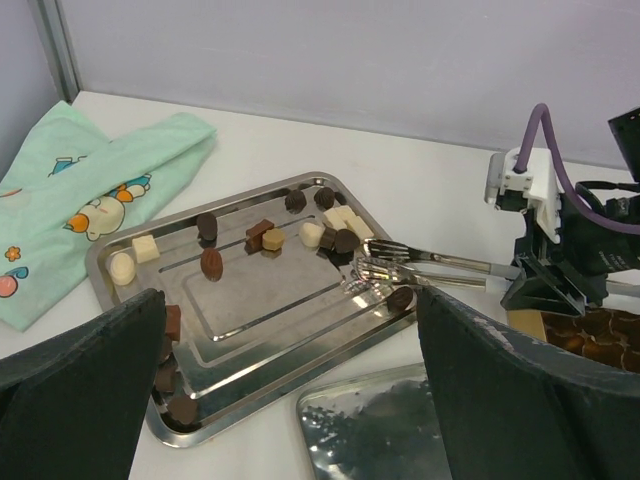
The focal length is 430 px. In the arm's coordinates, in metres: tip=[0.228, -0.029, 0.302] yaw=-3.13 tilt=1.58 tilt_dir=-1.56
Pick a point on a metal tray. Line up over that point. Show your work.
Metal tray: pixel (284, 319)
Spot straight below the gripper: (245, 477)
Gap right in the picture ≈ 0.032 m
Gap up in the picture ≈ 0.158 m
Picture right, in the arm's axes = (cos(yaw), sin(yaw)) = (cos(-3.13), sin(-3.13)) = (-1.000, -0.012)
Picture up, in the arm's axes = (-sin(yaw), cos(yaw)) = (0.012, -1.000)
Move = gap right × picture right + gap up × picture up = 0.032 × (-1.000, -0.012) + 0.158 × (0.012, -1.000) = (-0.030, -0.158) m
Target = tip + move = (0.228, -0.029) + (-0.030, -0.158) = (0.198, -0.187) m
Distance to move = √((-0.030)² + (-0.158)²) = 0.161 m
Lined up to begin with (within 0.02 m)? 0.161 ≥ 0.02, so no
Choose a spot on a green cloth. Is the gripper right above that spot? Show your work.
Green cloth: pixel (87, 185)
Spot straight below the gripper: (245, 477)
Gap right in the picture ≈ -0.208 m
Gap up in the picture ≈ 0.294 m
Picture right, in the arm's axes = (cos(yaw), sin(yaw)) = (cos(-3.13), sin(-3.13)) = (-1.000, -0.012)
Picture up, in the arm's axes = (-sin(yaw), cos(yaw)) = (0.012, -1.000)
Move = gap right × picture right + gap up × picture up = -0.208 × (-1.000, -0.012) + 0.294 × (0.012, -1.000) = (0.212, -0.292) m
Target = tip + move = (0.228, -0.029) + (0.212, -0.292) = (0.440, -0.321) m
Distance to move = √(0.212² + (-0.292)²) = 0.361 m
Lined up (within 0.02 m)? 0.361 ≥ 0.02, so no
